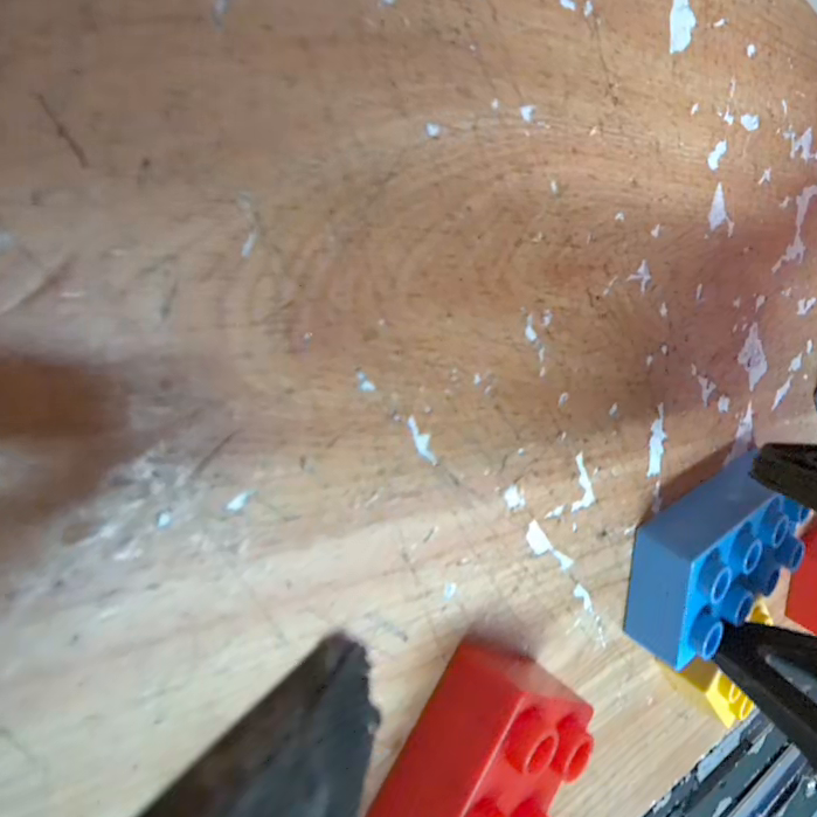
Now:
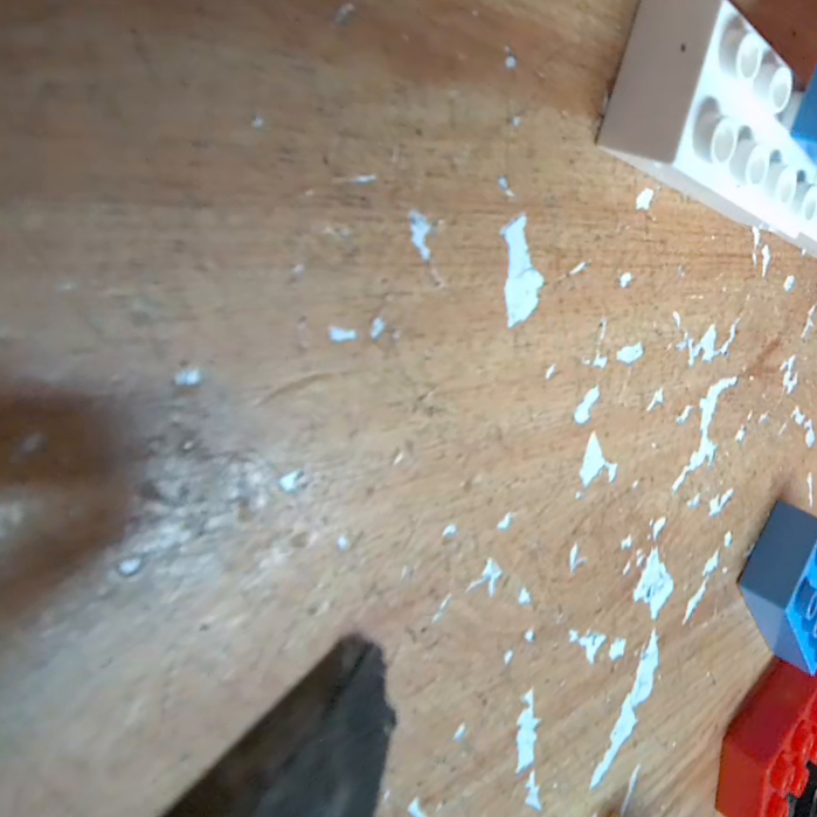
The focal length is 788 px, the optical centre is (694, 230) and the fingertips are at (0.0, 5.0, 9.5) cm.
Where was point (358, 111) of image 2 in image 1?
out of view
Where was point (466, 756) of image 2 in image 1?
[616, 435]
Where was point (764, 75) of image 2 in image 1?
out of view
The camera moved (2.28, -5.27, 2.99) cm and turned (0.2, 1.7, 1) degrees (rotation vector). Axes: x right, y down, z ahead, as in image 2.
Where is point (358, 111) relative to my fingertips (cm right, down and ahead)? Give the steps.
Same point in image 1: out of view, so can't triangulate
Estimated depth ≈ 10.9 cm
Right of the camera ≈ -4.7 cm
Down from the camera ≈ -1.5 cm
From the fingertips = (right, down, depth) − fingertips = (-4.7, -1.5, 10.9) − (0.0, 5.0, 9.5) = (-4.7, -6.5, 1.4) cm
Between the fingers? no
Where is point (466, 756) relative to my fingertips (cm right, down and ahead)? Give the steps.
Same point in image 1: (616, 435)
Lens distortion: small
Without the rotation = (616, 435) rotated by (-0.2, -1.7, -1) degrees = (596, 440)
Disparity in y = 440 − 756 = -316 px
Pixels from centre = 440 − 230 = 210 px
Depth = (focal length × move down − pixels from centre × move ahead) / disparity = (788 × (-5.27) − 210 × 2.99) / (-316) = (-4152.76 − 627.9) / (-316) = -4780.66 / (-316) = 15.1 cm
Right of the camera ≈ -4.4 cm
Down from the camera ≈ 9.5 cm
From the fingertips = (right, down, depth) − fingertips = (-4.4, 9.5, 15.1) − (0.0, 5.0, 9.5) = (-4.4, 4.5, 5.6) cm
Between the fingers? no
